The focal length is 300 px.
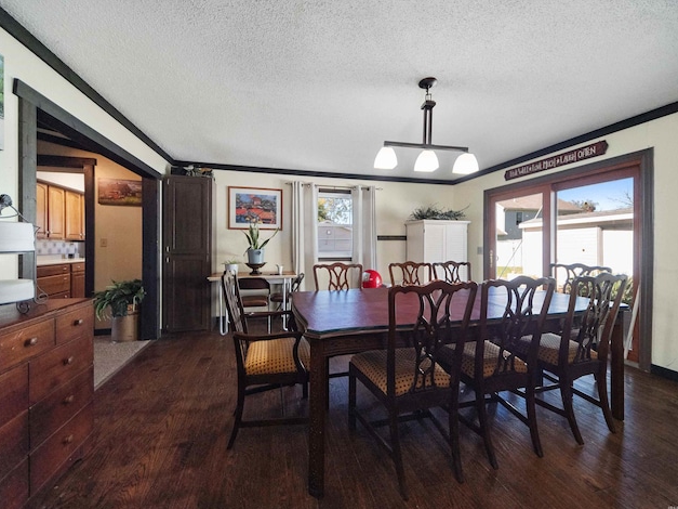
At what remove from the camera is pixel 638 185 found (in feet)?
9.65

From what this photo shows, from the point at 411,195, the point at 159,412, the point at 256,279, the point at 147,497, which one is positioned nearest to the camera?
the point at 147,497

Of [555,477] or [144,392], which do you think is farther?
[144,392]

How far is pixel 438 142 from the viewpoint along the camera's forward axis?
3.46 metres

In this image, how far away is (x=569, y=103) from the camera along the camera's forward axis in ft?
8.46

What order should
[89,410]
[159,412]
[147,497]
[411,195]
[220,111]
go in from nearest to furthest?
[147,497], [89,410], [159,412], [220,111], [411,195]

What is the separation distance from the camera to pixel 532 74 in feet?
6.97

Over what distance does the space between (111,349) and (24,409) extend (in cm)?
242

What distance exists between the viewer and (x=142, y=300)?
145 inches

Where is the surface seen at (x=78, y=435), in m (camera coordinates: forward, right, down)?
(1.62, -1.40, 0.98)

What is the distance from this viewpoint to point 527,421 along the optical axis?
1758mm

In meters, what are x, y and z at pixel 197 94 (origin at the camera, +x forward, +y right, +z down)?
(2.45, -1.16, -1.31)

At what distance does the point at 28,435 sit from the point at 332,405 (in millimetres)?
1636

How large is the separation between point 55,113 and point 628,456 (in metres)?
4.04

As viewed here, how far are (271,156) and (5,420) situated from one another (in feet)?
11.5

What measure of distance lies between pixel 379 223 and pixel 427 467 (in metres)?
3.93

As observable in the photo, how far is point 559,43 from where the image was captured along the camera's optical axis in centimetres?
180

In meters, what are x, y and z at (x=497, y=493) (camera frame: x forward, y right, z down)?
(1.43, 0.76, 1.14)

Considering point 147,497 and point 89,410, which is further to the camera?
point 89,410

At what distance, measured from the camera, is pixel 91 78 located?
2207mm

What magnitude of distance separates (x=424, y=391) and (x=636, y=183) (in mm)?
3234

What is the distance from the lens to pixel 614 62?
6.52 ft

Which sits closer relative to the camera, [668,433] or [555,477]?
[555,477]
